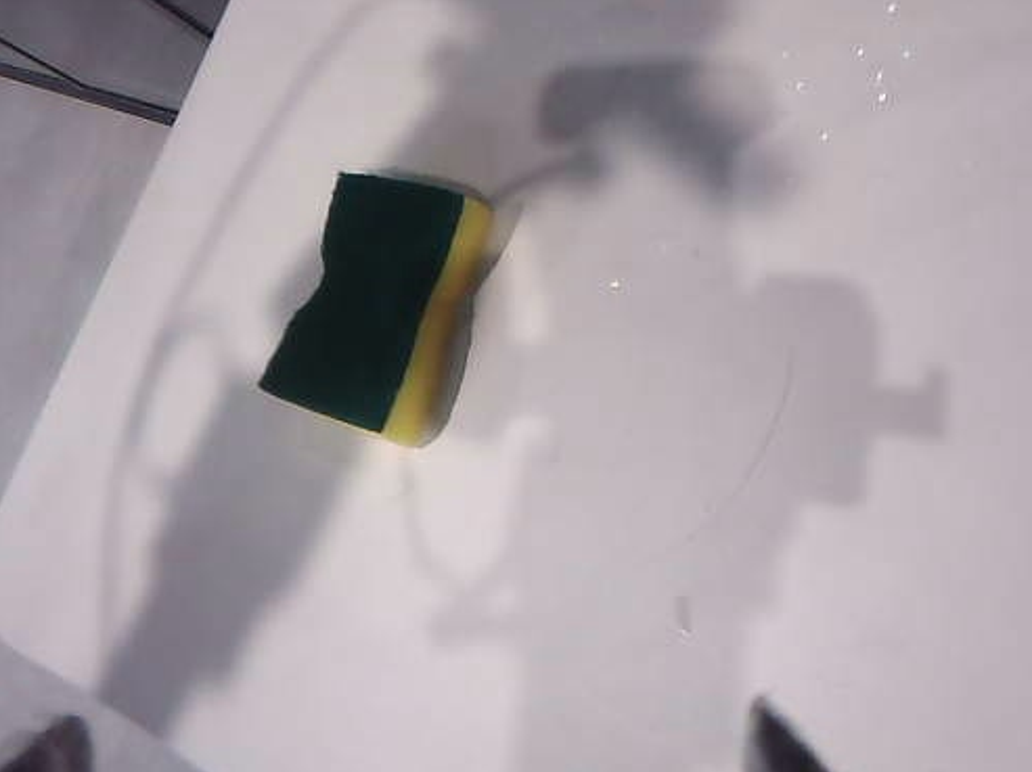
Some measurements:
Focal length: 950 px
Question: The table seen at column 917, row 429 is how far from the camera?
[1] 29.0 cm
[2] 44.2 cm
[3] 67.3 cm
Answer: 1

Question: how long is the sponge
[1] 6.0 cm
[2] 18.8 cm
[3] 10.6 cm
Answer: 3

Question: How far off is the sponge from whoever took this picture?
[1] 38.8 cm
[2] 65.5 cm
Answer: 1

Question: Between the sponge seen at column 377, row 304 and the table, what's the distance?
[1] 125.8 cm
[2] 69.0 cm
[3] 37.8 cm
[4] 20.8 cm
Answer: 4

